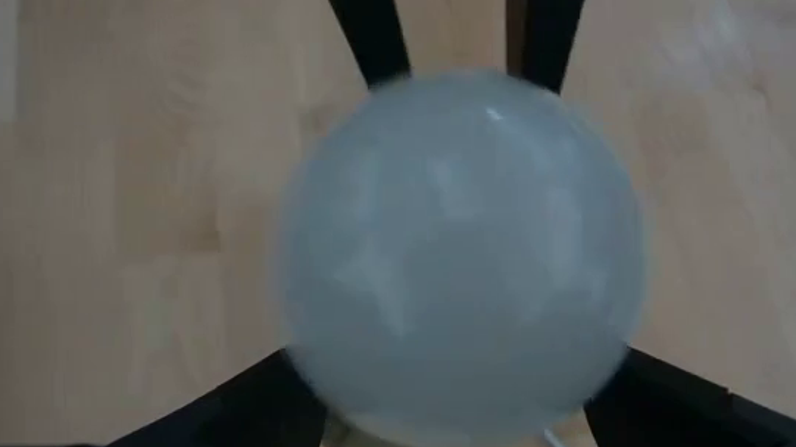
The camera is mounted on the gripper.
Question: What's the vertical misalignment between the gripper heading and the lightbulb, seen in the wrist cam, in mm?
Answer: up: 36 mm

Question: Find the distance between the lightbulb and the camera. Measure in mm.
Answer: 60 mm

